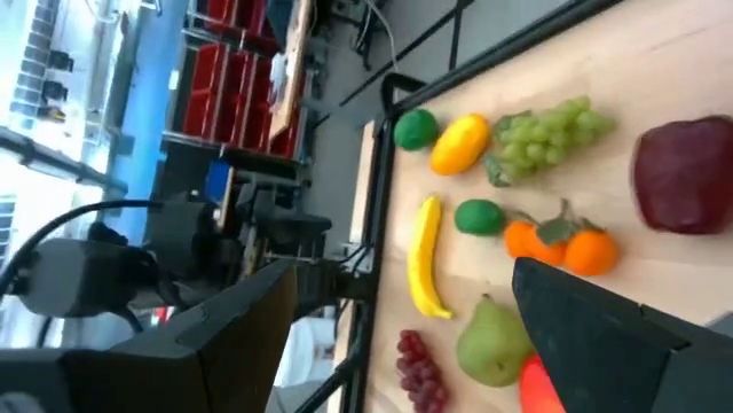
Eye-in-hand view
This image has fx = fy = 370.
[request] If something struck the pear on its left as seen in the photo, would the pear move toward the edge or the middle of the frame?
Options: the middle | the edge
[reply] the edge
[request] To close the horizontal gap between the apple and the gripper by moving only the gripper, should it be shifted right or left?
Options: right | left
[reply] right
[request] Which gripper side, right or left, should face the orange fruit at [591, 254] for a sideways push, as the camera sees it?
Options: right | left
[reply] right
